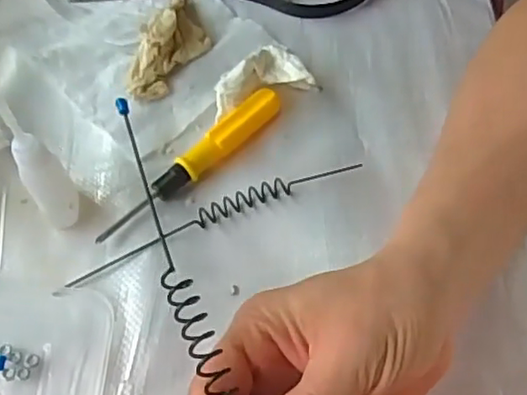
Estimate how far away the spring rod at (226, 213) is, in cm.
36.6
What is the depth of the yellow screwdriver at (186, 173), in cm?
38.0
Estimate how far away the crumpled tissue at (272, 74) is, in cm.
39.7
